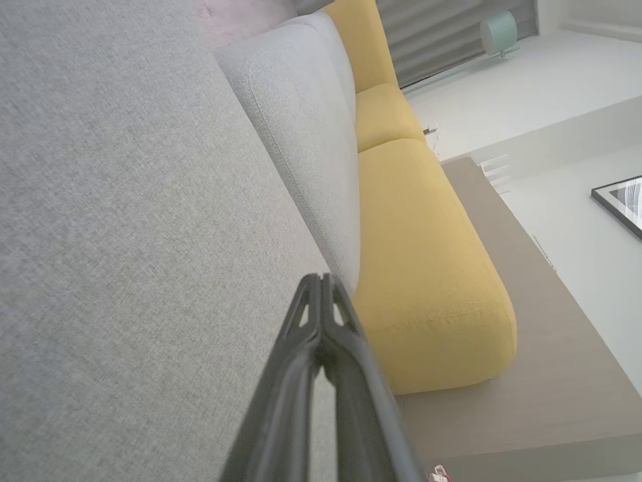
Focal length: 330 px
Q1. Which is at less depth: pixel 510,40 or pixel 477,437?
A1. Pixel 477,437

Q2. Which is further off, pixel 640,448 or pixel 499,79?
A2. Pixel 499,79

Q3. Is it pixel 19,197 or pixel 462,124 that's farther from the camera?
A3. Pixel 462,124

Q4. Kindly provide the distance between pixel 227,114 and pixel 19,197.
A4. 8.8 inches

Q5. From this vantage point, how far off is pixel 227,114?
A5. 12.4 inches

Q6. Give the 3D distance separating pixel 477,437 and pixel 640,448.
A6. 14.4 inches

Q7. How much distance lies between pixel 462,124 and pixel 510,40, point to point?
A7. 47.3 inches

